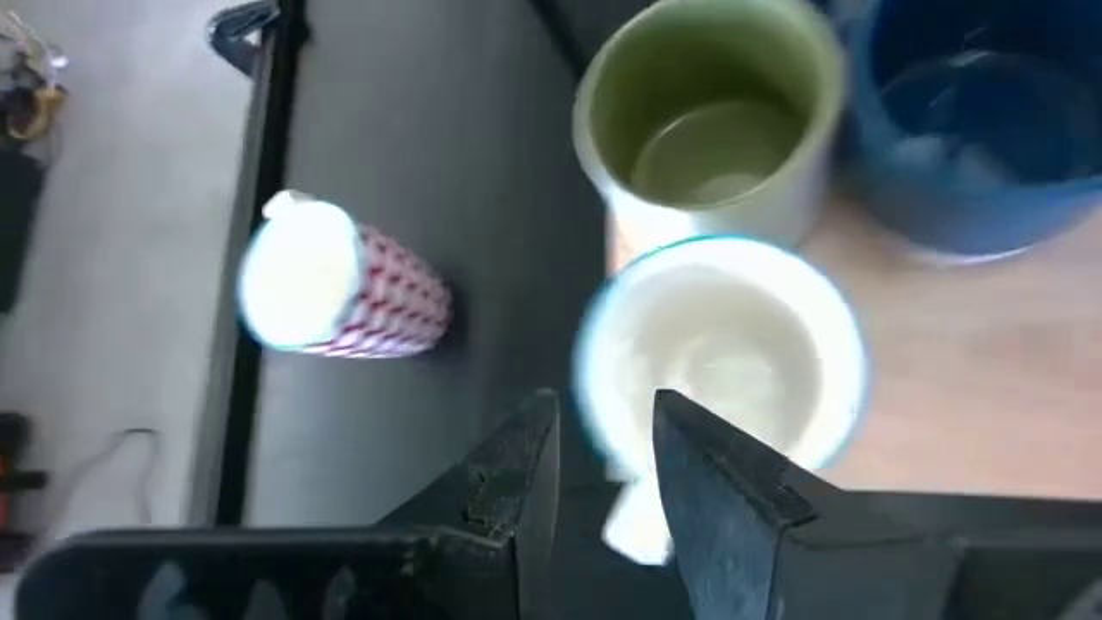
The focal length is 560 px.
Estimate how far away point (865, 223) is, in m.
0.268
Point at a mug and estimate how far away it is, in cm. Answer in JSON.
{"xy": [713, 86], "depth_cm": 28.5}
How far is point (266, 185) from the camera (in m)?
0.484
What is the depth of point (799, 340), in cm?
17.5
